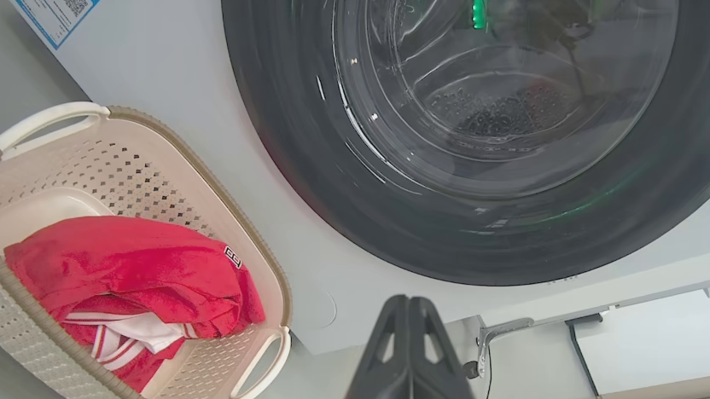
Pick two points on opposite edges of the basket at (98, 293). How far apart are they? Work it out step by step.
Real span ~ 22.7 cm
Edge pixels: (22, 363), (219, 183)
Span in the image = sqrt((219 - 22)**2 + (363 - 183)**2) = 267 px
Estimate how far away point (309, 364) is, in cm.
69.3
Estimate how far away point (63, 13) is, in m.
0.410
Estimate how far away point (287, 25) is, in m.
0.361
